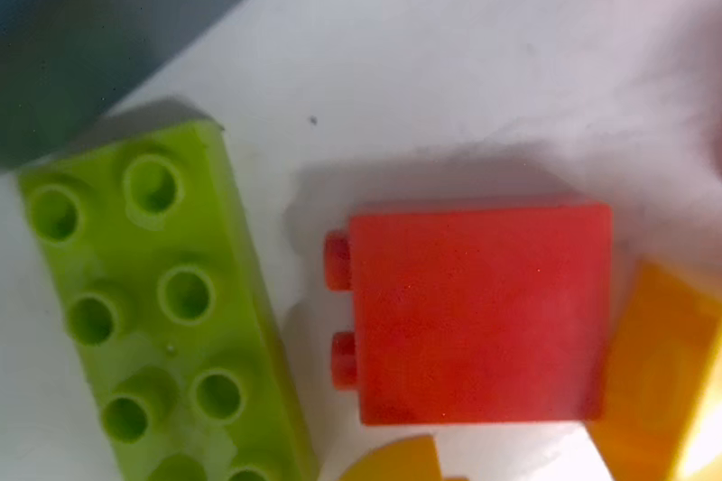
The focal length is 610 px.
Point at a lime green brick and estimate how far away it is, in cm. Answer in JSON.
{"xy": [137, 208], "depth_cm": 9.2}
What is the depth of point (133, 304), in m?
0.099
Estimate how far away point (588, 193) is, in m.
0.101
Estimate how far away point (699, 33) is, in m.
0.094
